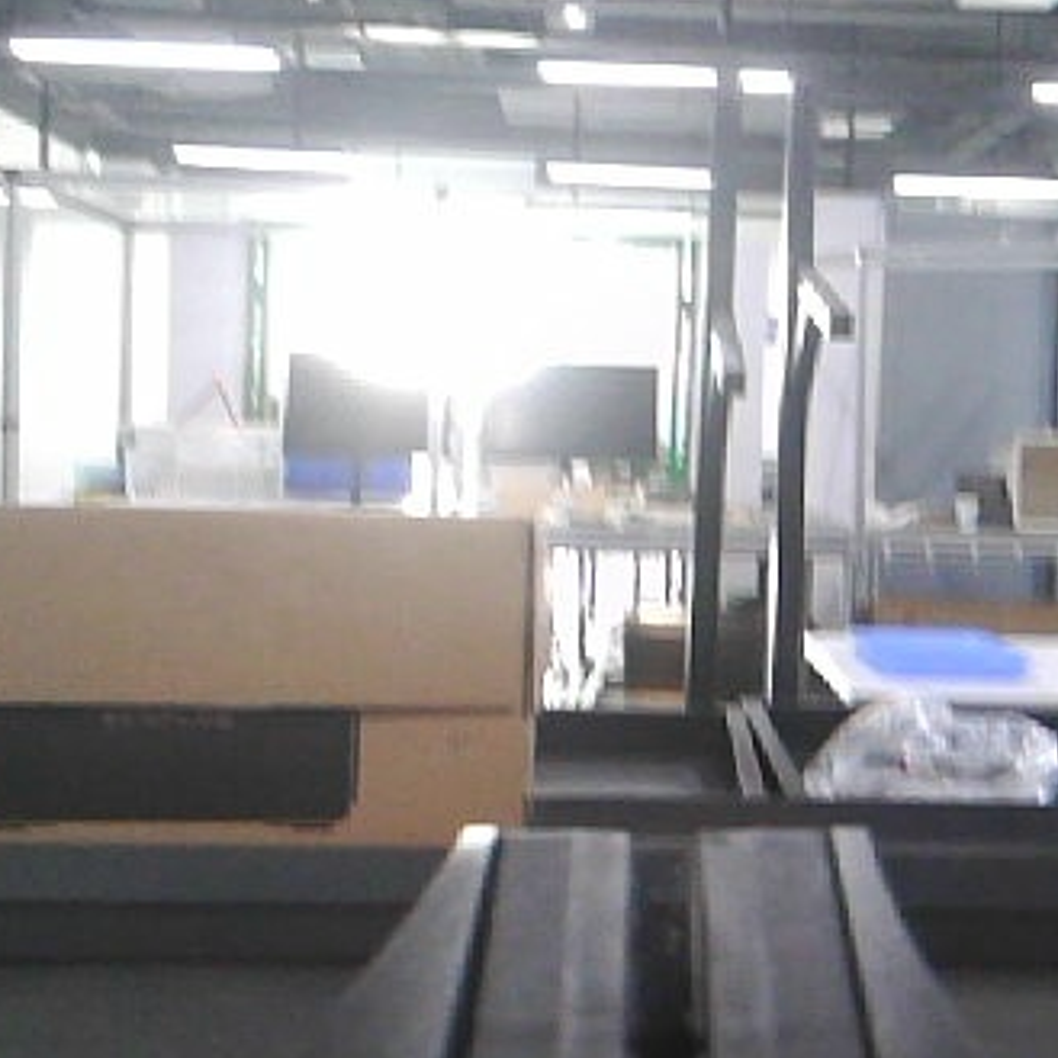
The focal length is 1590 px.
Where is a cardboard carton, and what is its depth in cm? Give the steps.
Position in the image: (162, 712)
Edges: (164, 837), (167, 509)
Apparent size = √((167 − 164)² + (837 − 509)²) = 328 px
Actual size ≈ 22.7 cm
Depth = focal length × actual size ÷ apparent size = 1590 × 22.7 ÷ 328 = 110.0 cm
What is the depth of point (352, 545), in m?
1.083
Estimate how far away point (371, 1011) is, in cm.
9.2
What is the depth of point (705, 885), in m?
0.100
